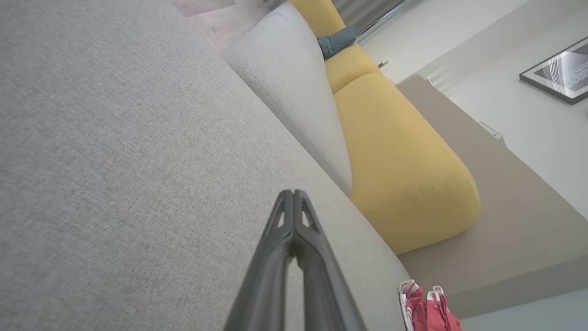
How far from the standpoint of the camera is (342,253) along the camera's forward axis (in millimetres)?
350

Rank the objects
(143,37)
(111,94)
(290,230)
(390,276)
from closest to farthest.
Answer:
(290,230) < (111,94) < (143,37) < (390,276)

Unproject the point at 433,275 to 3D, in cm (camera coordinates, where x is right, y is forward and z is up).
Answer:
(49.4, 80.2, -39.1)

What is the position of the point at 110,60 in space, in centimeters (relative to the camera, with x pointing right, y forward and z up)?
(-15.4, 19.2, 8.8)

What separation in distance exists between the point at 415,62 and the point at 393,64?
0.840 feet

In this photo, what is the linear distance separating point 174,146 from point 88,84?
0.236 ft

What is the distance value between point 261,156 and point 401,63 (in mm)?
2164

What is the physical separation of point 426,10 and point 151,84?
10.282 feet

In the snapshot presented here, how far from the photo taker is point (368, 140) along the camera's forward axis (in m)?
1.030

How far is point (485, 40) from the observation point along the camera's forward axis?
1644mm

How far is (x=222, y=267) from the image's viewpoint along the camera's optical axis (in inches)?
7.10

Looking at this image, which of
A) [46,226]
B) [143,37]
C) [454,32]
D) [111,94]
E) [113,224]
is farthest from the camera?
[454,32]

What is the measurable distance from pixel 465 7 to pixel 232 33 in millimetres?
1967

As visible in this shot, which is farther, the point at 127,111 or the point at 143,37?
the point at 143,37

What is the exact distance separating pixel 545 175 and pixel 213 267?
4.857 feet

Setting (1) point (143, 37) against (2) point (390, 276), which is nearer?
(1) point (143, 37)

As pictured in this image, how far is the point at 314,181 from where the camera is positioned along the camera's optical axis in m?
0.409

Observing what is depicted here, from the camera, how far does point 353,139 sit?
1.107 meters

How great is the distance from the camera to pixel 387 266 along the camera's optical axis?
50.4cm

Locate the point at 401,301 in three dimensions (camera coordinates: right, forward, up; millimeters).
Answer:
(216, 453, -273)

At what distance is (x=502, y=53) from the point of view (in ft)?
5.519

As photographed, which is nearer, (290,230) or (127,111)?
(290,230)

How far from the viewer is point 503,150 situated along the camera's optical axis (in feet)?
3.113
